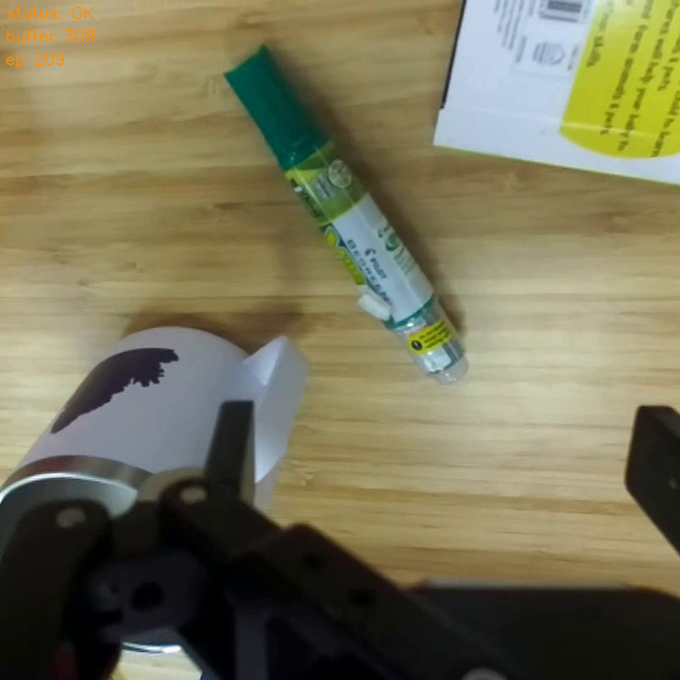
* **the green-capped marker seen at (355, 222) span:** 13.6cm
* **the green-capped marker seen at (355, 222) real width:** 2.1cm
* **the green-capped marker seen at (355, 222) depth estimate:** 23.4cm
